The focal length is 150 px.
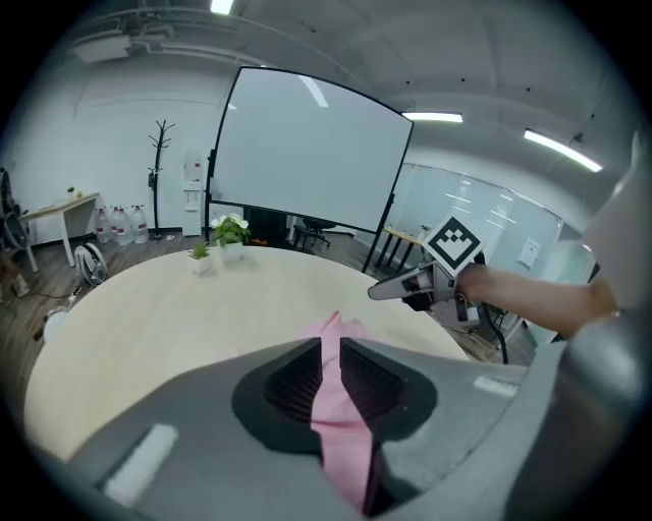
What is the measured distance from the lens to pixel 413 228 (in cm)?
322.0

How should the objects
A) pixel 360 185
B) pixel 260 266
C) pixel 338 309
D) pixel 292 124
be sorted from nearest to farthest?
pixel 338 309 → pixel 260 266 → pixel 292 124 → pixel 360 185

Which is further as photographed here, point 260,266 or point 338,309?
point 260,266

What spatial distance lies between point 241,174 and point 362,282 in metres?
0.908

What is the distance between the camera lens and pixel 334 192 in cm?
95.3

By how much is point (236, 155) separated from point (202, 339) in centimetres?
97.5

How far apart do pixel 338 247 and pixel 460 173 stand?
3091 millimetres

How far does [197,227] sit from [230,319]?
103.80 inches

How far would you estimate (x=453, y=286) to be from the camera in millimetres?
168

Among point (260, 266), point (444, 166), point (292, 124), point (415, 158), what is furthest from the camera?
point (415, 158)

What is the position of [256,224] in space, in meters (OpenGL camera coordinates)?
(-0.688, 0.374, -1.377)

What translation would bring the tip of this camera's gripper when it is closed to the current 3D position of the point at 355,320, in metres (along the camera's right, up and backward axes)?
(0.059, -0.088, -0.256)

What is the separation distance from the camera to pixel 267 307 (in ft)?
1.079

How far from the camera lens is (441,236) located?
17.6 cm

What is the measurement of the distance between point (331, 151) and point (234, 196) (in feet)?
2.166

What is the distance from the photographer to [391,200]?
3.429ft

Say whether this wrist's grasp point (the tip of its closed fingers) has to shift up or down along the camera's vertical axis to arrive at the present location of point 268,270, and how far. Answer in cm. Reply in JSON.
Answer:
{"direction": "up", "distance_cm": 3.1}

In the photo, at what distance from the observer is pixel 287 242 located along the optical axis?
1522 mm

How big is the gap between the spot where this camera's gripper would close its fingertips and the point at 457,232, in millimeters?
193

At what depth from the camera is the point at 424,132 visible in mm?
2662

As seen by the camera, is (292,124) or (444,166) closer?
(292,124)

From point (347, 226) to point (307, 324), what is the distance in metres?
0.887

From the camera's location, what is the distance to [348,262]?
2.768m

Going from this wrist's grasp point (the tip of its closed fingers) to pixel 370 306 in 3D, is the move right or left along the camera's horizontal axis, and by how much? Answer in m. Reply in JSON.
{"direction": "right", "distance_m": 0.117}

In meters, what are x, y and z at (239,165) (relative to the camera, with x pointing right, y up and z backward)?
(-0.521, 0.582, -0.750)

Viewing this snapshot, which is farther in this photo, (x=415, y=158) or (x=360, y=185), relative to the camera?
(x=415, y=158)

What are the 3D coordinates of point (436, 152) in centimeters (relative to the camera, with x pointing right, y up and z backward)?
(243.8, 250.5, -258.1)
